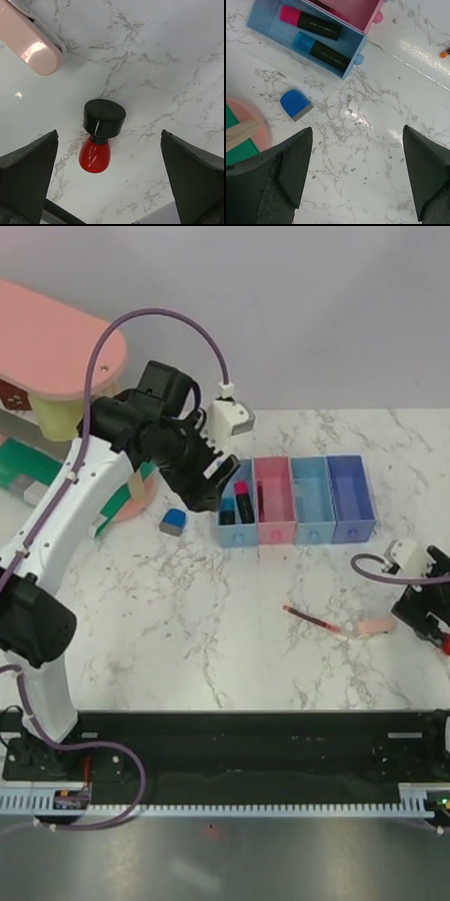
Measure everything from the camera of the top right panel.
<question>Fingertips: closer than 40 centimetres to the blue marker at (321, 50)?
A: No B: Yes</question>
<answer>B</answer>
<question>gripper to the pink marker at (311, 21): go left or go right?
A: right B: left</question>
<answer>B</answer>
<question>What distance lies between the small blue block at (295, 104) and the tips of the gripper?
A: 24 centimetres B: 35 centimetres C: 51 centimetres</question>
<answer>A</answer>
